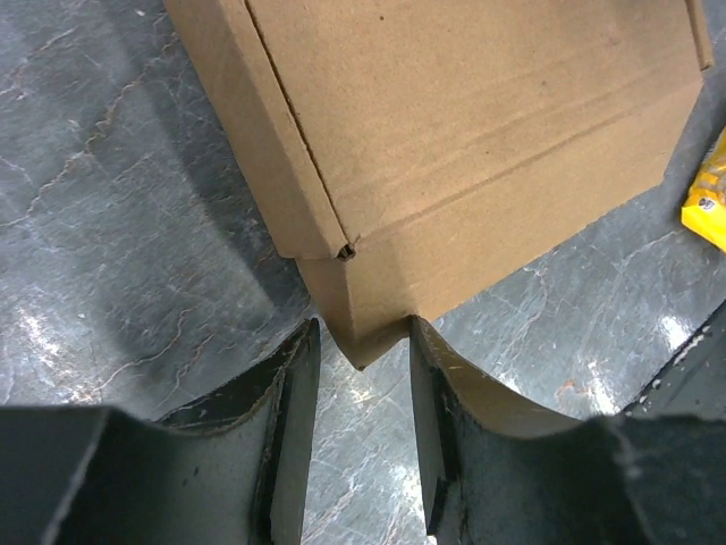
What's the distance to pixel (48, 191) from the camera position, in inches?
Looks like 4.9 in.
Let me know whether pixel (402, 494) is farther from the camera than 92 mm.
Yes.
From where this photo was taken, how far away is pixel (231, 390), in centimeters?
Close to 8.9 cm.
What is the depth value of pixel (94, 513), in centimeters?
Looks like 3.6 cm.
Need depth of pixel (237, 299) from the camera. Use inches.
It's about 5.9 in away.
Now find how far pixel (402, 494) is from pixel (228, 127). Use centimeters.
roughly 15.3 cm
